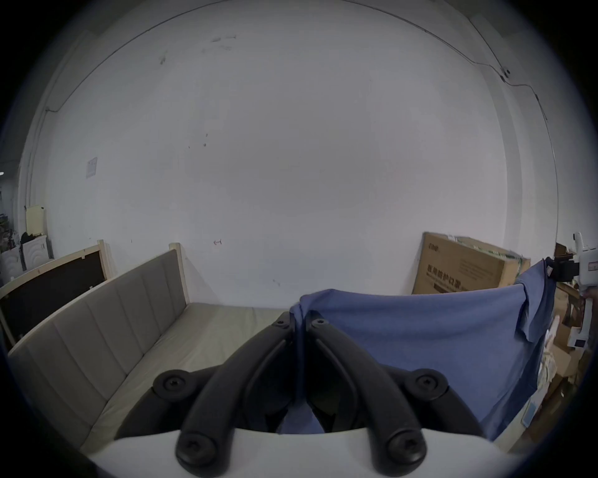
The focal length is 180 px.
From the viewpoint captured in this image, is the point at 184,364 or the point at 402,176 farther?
the point at 402,176

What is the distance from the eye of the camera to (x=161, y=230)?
87.4cm

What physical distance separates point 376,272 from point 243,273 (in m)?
0.792

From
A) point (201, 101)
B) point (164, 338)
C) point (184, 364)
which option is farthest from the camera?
point (201, 101)

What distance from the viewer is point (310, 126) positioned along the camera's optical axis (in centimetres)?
81.2

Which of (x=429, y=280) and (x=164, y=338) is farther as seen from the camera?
(x=429, y=280)

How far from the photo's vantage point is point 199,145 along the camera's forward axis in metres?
0.791

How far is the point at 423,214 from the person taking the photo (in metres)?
0.947

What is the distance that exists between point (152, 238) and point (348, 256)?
1224 mm

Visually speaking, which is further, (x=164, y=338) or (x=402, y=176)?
(x=402, y=176)

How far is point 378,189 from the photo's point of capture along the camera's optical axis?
0.901 meters

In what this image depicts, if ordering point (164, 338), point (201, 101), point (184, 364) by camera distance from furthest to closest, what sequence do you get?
point (201, 101) > point (164, 338) > point (184, 364)

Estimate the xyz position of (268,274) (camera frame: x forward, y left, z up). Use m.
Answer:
(0.970, 0.175, -0.195)

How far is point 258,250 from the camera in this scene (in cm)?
93.7

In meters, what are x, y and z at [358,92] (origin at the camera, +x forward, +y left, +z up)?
(0.769, -0.353, 0.871)

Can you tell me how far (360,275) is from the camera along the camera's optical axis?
1.003 m

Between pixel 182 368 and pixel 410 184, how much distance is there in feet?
4.833

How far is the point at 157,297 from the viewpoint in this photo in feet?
2.103

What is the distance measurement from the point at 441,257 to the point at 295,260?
0.850 meters

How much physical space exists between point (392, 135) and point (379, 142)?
0.114m

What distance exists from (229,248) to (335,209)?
2.004 ft

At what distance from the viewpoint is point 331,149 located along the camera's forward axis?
33.24 inches

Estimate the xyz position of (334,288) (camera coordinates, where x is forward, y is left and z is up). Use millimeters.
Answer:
(1009, -210, -287)
